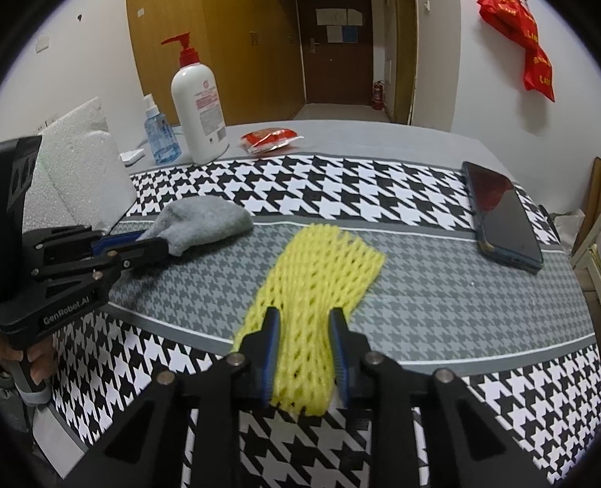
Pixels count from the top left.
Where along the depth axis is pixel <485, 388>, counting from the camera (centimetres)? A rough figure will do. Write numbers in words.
Nine centimetres.
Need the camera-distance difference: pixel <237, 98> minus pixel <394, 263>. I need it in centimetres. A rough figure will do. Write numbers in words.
One hundred twenty centimetres.
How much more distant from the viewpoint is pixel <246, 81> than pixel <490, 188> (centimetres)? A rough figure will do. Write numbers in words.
One hundred twenty-one centimetres.
